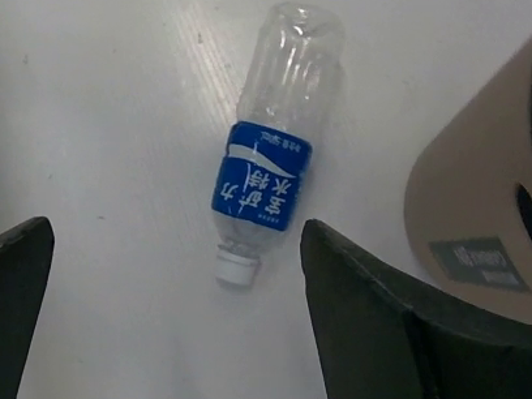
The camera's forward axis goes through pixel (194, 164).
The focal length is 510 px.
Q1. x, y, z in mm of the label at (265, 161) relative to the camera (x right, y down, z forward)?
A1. [50, -2, 358]

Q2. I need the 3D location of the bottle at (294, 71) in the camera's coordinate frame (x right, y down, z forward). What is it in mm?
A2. [82, -77, 422]

